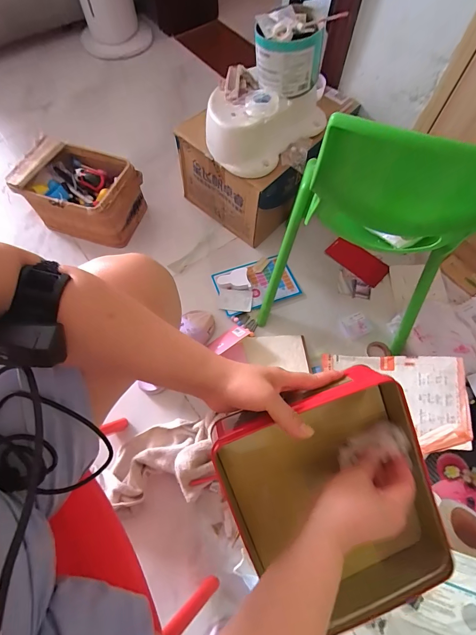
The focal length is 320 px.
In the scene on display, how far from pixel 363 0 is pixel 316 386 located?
85.3 centimetres

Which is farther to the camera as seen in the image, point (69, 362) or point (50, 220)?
point (50, 220)

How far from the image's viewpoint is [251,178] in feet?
2.41

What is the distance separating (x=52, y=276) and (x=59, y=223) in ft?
2.43

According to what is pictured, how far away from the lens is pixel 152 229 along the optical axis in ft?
3.44

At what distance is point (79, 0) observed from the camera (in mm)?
1271

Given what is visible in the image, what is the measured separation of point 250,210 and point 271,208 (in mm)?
65

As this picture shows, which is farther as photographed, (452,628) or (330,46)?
(330,46)

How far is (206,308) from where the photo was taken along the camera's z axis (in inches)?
32.17

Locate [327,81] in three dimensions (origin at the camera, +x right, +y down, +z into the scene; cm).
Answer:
(22.9, -59.9, 82.7)

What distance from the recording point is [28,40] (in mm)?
1407

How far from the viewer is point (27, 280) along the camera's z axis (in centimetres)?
25.3

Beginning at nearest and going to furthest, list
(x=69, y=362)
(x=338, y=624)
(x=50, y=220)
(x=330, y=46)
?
(x=69, y=362), (x=338, y=624), (x=330, y=46), (x=50, y=220)

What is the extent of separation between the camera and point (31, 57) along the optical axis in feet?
4.29

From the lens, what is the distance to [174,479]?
637 mm

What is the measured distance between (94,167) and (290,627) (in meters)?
1.01

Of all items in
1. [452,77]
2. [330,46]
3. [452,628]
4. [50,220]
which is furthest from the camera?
[50,220]

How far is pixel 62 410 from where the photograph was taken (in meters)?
0.31

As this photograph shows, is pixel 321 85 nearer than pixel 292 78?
No

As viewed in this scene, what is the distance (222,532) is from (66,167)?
99.5 centimetres

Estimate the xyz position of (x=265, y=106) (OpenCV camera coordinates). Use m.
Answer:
(0.058, -0.441, 0.680)

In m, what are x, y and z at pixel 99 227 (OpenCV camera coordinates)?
(-0.375, -0.243, 0.866)

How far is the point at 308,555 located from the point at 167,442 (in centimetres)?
47.1
